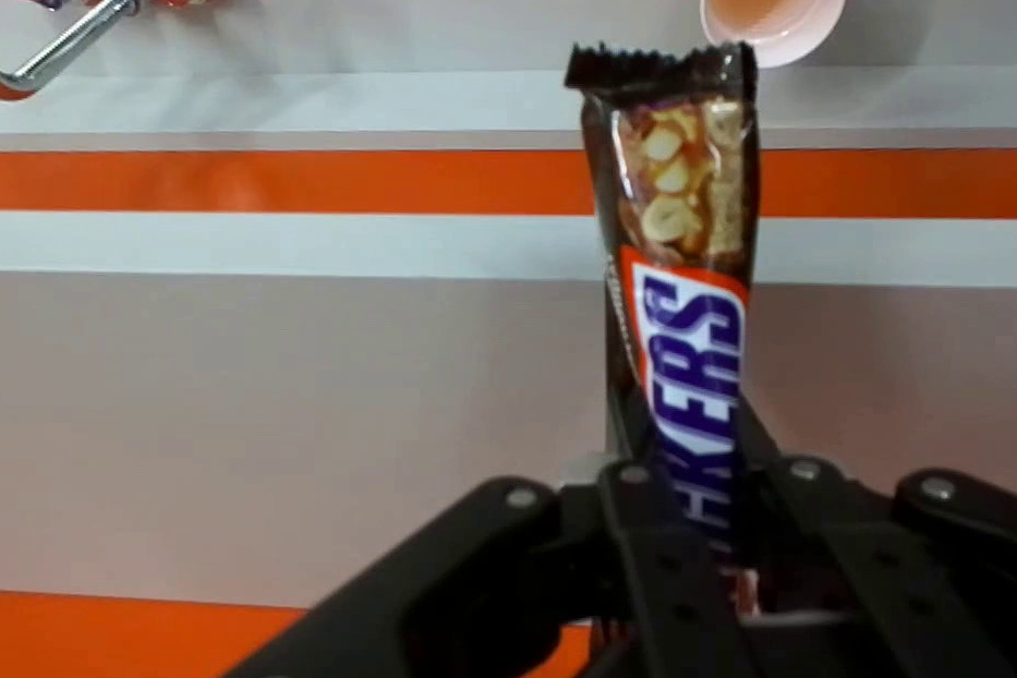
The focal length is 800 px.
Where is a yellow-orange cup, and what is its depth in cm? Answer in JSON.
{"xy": [819, 19], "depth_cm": 54.6}
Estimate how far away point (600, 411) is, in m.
0.23
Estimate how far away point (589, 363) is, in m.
0.22
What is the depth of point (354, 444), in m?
0.26
